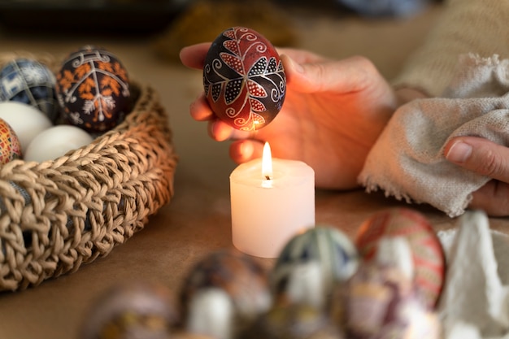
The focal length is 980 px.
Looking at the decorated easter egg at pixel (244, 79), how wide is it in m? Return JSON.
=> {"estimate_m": 0.046}
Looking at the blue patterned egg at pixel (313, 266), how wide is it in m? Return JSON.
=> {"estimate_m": 0.041}
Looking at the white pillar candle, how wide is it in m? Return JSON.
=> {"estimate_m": 0.053}
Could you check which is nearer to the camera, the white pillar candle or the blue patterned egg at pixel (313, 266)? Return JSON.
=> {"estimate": "blue patterned egg"}
